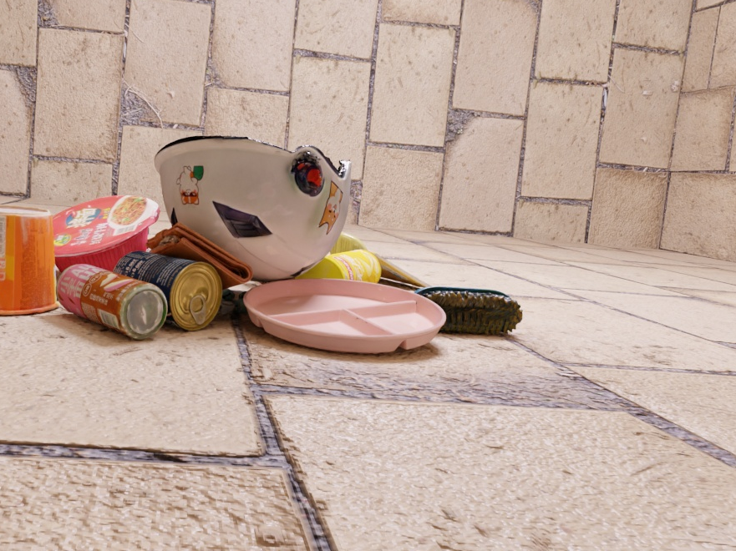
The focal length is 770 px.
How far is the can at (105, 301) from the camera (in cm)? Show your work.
Edge pixels: (57, 285), (166, 318)
Physical span ≈ 12.1 cm
Span in pixels = √((166 - 57)² + (318 - 285)²) = 114 px
Depth = focal length × physical span / span in pixels = 770 × 12.1 / 114 = 81.7 cm
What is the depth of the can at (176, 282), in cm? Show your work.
Edge pixels: (127, 253), (209, 324)
Physical span ≈ 12.1 cm
Span in pixels = √((209 - 127)² + (324 - 253)²) = 108 px
Depth = focal length × physical span / span in pixels = 770 × 12.1 / 108 = 86.3 cm
